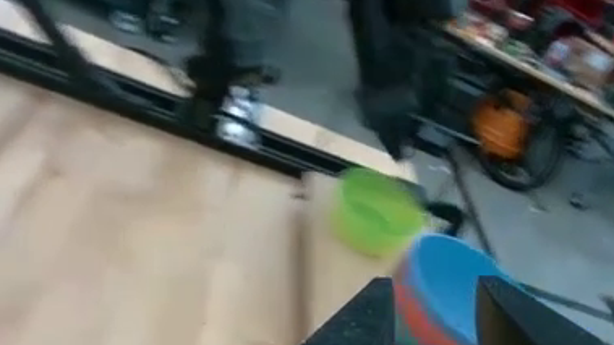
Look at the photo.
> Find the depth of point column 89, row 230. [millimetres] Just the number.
557
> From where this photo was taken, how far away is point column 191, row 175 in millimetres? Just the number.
697
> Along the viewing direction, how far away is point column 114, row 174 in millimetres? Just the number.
640
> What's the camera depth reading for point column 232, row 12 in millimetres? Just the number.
679
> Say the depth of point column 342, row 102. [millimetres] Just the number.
3232
